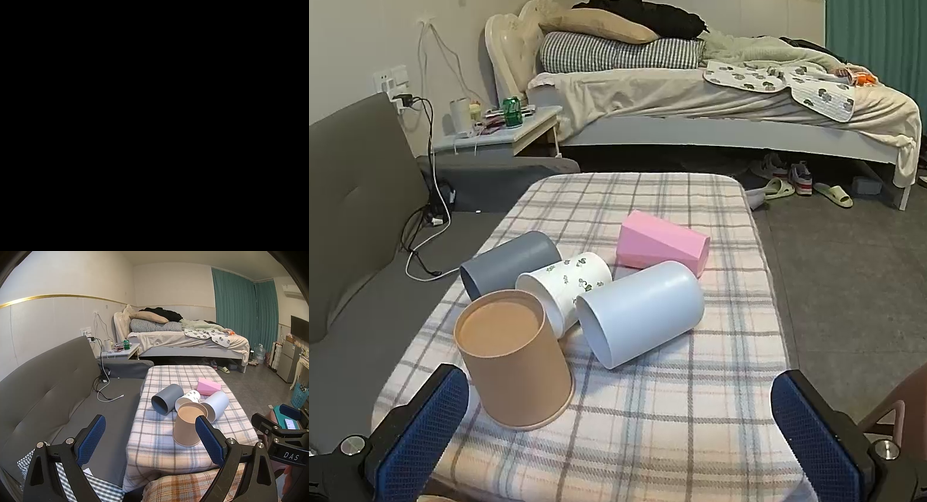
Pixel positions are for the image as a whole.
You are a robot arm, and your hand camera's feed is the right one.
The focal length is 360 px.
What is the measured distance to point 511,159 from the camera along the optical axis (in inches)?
41.65

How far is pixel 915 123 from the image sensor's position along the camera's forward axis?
1245mm

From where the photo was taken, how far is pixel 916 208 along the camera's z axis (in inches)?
60.27

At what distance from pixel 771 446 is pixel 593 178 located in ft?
1.880

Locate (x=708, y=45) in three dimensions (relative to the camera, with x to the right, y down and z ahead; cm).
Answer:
(52.8, -122.0, 186.4)

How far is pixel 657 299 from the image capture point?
308 millimetres

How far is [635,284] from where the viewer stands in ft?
1.029

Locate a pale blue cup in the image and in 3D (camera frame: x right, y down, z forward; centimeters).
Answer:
[642, 314], at (2.0, 5.2, 29.9)

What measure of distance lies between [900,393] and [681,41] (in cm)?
183.3

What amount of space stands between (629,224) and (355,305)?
761 mm

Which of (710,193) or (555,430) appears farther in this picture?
(710,193)

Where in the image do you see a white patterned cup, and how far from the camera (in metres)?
(571, 284), 0.341 metres

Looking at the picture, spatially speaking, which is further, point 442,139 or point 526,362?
point 442,139

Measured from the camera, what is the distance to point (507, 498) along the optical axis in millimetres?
226

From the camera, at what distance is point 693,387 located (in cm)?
29.5

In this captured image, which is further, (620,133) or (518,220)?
(620,133)

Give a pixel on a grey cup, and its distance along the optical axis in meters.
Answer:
[509, 263], 0.370 meters

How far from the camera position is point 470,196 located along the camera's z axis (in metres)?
1.074

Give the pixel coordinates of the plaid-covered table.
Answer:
(681,429)

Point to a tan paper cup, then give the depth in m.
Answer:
[514, 359], 0.237 m

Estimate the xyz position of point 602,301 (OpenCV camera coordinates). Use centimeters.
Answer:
(-1.2, 4.1, 29.6)

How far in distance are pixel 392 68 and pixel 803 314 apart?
5.345 feet

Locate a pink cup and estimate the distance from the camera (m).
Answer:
(661,244), 0.400 m
